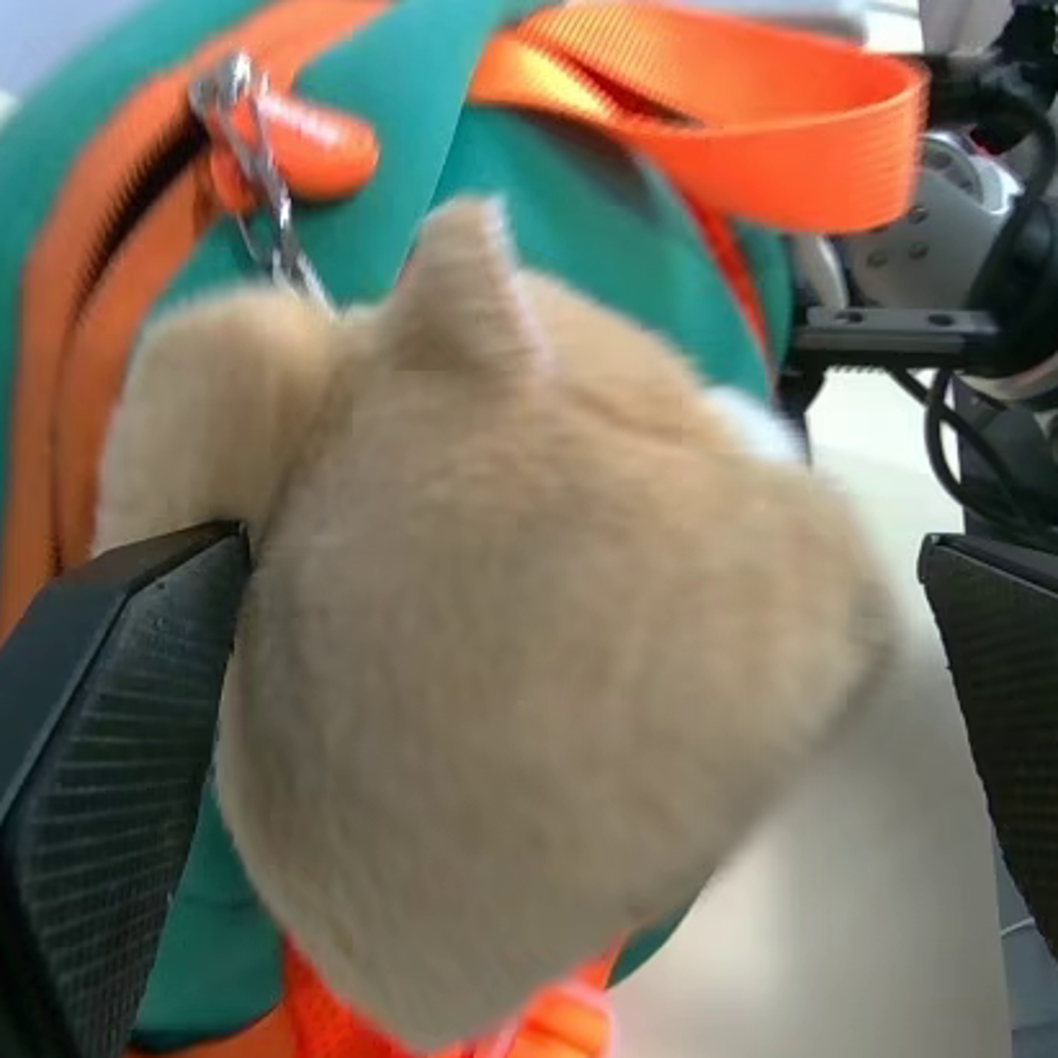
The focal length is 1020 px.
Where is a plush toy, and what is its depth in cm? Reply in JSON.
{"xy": [565, 611], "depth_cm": 8.4}
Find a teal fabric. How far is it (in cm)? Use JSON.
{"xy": [601, 222], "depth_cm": 15.5}
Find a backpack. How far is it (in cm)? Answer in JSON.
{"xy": [652, 140], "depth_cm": 15.7}
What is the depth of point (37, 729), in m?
0.062
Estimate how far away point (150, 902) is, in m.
0.077
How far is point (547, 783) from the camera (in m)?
0.086
